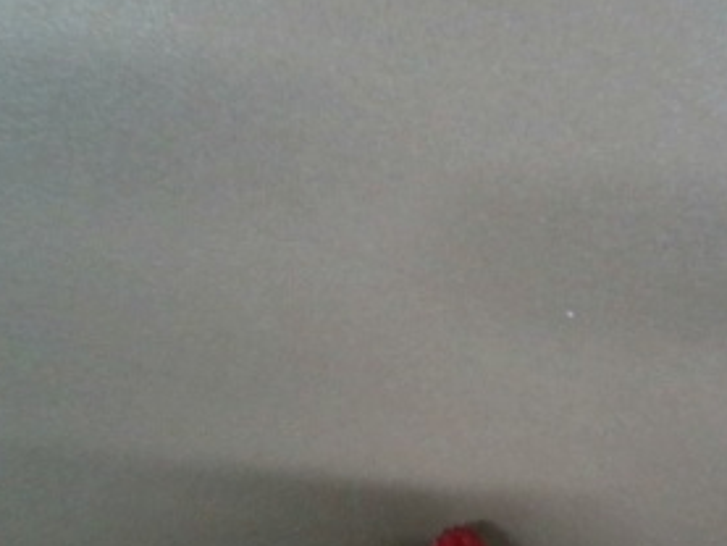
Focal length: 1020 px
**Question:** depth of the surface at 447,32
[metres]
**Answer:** roughly 0.185 metres

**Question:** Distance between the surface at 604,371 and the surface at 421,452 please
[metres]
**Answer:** roughly 0.039 metres

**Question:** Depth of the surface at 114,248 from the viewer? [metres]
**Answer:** roughly 0.198 metres

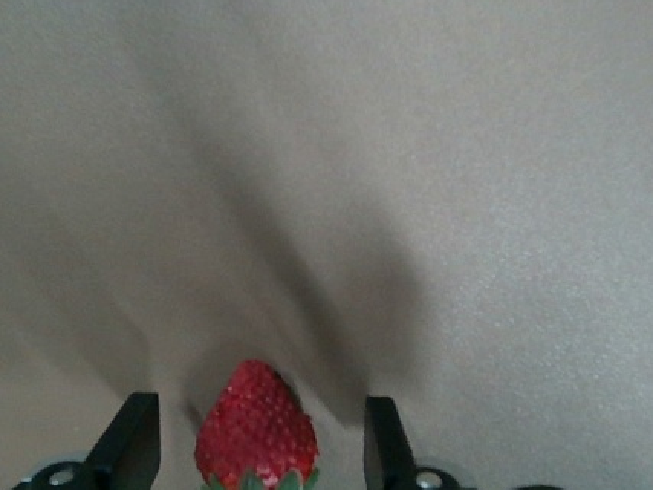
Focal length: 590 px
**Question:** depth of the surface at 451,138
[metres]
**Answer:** roughly 0.147 metres

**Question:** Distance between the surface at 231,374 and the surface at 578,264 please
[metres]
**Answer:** roughly 0.095 metres

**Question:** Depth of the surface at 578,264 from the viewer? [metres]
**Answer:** roughly 0.153 metres

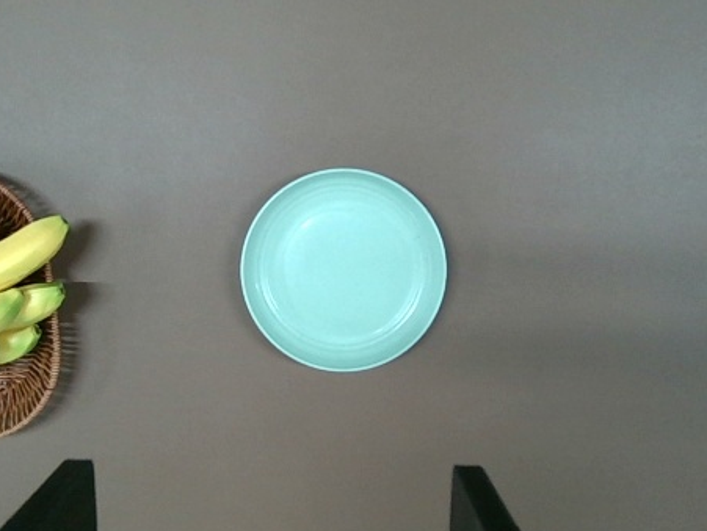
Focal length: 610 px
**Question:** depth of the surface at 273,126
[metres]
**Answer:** roughly 0.592 metres

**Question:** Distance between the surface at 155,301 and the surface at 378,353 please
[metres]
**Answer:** roughly 0.233 metres

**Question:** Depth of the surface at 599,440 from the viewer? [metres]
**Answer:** roughly 0.646 metres

